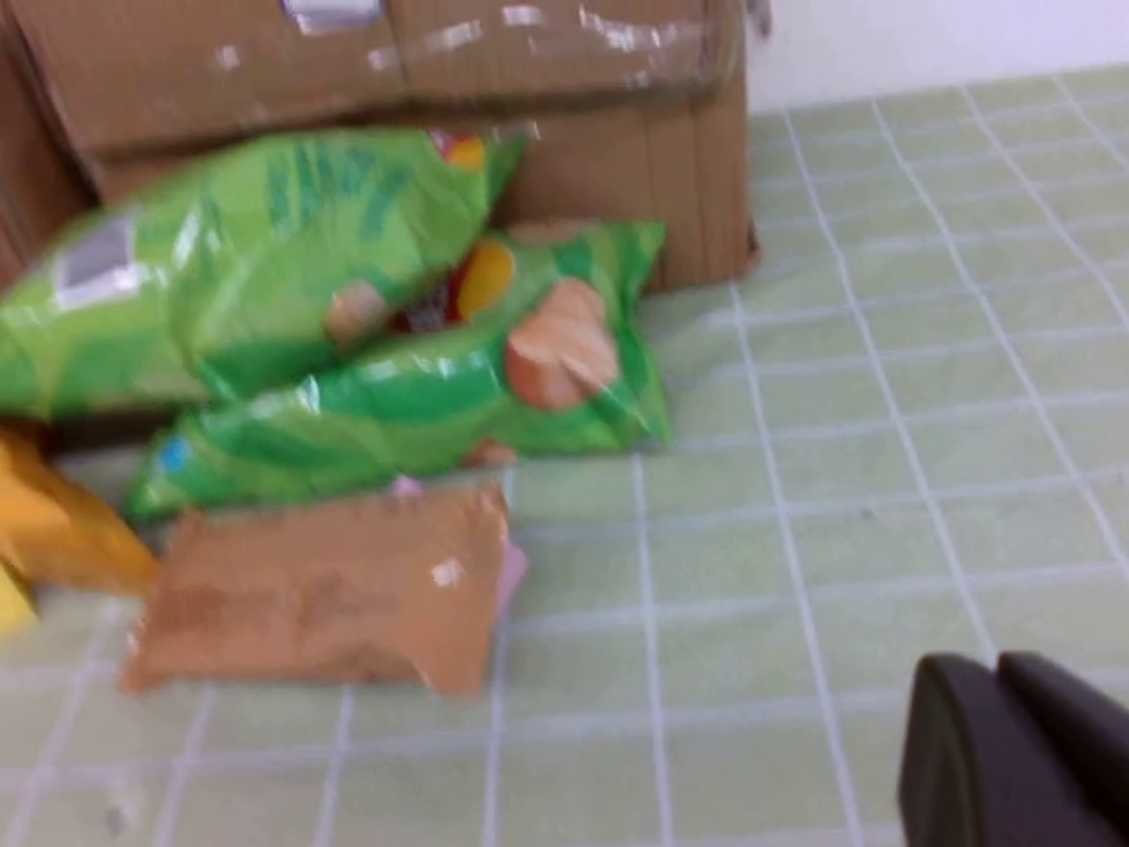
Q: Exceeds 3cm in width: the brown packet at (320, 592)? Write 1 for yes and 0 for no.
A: 1
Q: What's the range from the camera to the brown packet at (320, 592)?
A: Approximately 12.4in.
